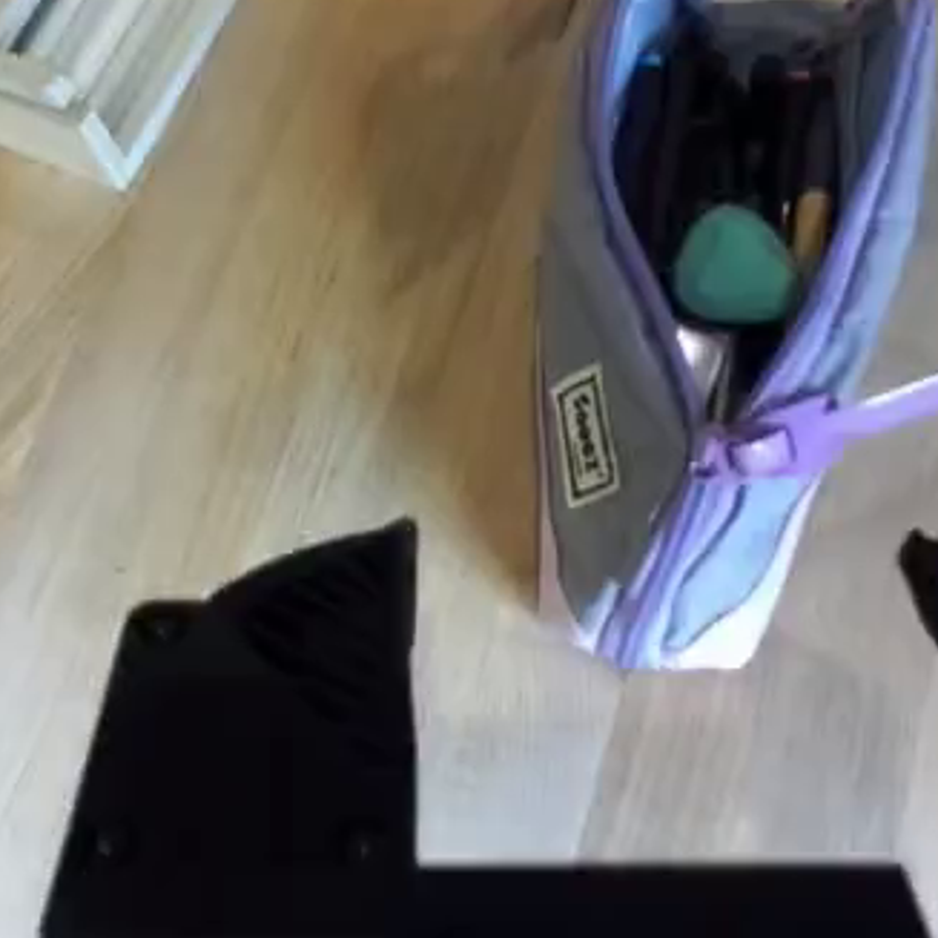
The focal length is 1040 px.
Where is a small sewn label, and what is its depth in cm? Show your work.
Position in the image: (592, 477)
Edge pixels: (576, 370), (594, 501)
Size in pixels = √((594 - 576)² + (501 - 370)²) = 132 px
True size ≈ 4.0 cm
Distance from the camera = focal length × true size / size in pixels = 1040 × 4.0 / 132 = 31.5 cm
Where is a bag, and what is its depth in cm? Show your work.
Position in the image: (675, 477)
Edge pixels: (537, 324), (879, 324)
Size in pixels = 879 - 537 = 342 px
True size ≈ 10.1 cm
Distance from the camera = focal length × true size / size in pixels = 1040 × 10.1 / 342 = 30.7 cm
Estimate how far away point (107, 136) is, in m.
0.392
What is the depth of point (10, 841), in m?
0.353
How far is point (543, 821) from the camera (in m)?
0.337
